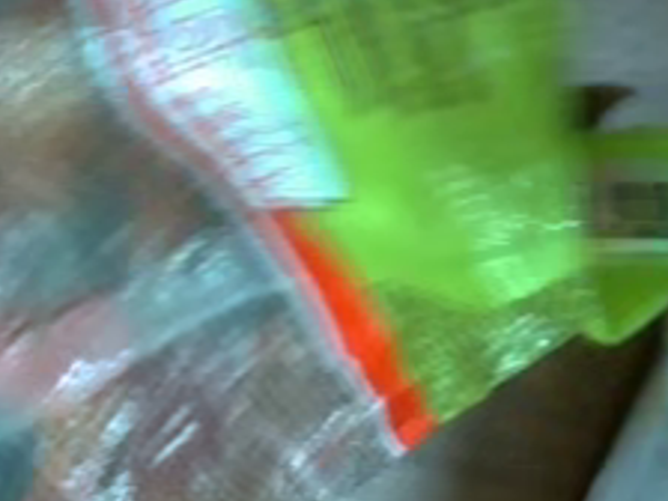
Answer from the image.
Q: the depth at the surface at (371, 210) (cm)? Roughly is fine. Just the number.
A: 12
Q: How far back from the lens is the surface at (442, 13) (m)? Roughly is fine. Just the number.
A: 0.11
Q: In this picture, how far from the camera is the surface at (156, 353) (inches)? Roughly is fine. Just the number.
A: 5
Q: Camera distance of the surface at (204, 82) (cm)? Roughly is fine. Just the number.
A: 11
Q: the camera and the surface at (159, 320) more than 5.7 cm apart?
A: Yes
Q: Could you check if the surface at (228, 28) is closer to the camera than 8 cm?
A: No
